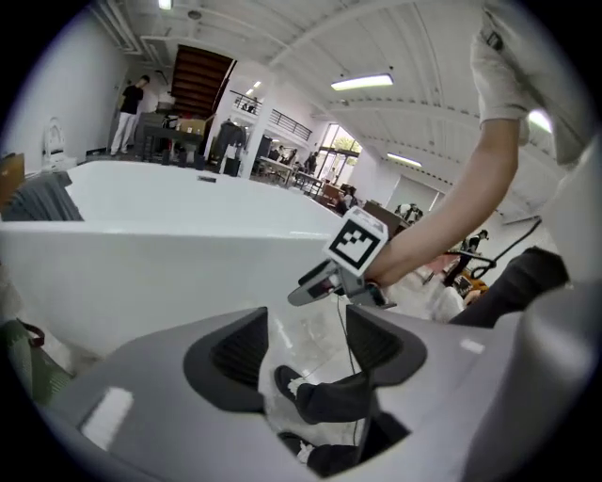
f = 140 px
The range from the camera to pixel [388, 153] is 383.3 cm.
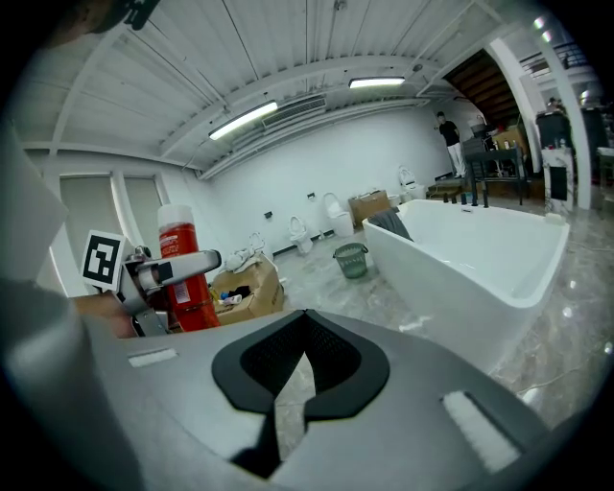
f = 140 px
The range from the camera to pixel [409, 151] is 290.1 cm.
